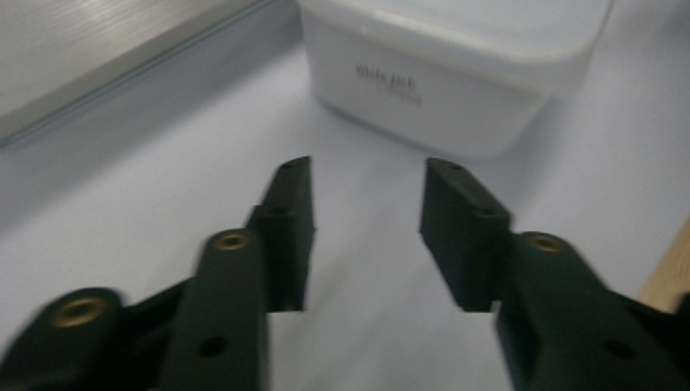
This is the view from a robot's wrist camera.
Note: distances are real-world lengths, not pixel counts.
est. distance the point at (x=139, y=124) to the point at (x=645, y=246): 23.5 centimeters
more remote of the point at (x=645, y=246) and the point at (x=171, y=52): the point at (x=171, y=52)
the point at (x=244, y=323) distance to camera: 5.6 centimeters
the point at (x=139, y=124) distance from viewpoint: 17.3 centimeters
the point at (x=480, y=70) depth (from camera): 11.5 centimeters
